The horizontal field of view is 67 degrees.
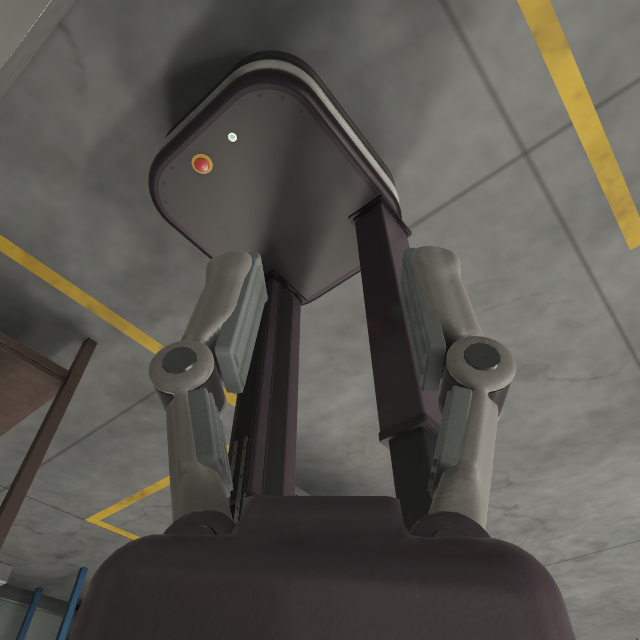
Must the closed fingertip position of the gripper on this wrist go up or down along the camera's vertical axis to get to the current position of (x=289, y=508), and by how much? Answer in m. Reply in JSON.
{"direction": "down", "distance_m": 0.031}

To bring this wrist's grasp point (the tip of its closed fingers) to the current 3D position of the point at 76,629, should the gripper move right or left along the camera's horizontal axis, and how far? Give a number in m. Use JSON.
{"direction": "left", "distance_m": 0.030}

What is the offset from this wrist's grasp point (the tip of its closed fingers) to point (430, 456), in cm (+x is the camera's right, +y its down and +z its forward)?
(14.9, 19.3, 54.6)

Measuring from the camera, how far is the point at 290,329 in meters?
1.24

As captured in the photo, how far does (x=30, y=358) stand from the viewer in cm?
163.4

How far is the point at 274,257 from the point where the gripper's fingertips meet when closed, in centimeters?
117.9

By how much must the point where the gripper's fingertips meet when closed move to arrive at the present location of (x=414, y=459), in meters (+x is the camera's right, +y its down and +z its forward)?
(0.128, 0.199, 0.550)

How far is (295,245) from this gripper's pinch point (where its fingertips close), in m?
1.16

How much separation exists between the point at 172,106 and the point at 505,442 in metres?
2.03

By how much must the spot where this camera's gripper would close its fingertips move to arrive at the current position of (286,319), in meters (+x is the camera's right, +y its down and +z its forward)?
(-0.089, 0.004, 1.131)

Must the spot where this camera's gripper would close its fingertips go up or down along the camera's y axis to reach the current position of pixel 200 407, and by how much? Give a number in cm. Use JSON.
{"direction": "down", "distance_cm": 2.2}

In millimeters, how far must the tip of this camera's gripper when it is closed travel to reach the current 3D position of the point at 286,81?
1004

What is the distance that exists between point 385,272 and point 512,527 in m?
2.62

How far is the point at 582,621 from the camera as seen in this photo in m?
4.16

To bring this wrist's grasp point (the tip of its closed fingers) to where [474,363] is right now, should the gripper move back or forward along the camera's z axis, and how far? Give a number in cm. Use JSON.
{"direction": "back", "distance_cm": 2.9}

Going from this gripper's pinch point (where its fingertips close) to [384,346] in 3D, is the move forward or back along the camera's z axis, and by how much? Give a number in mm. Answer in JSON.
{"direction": "forward", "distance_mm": 723}

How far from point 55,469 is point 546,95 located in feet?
8.69

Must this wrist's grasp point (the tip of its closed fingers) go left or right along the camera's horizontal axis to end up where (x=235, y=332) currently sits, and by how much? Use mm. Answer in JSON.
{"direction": "left", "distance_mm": 21}

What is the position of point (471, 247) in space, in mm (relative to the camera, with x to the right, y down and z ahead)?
(496, -237, 1589)

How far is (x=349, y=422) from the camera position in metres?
2.22
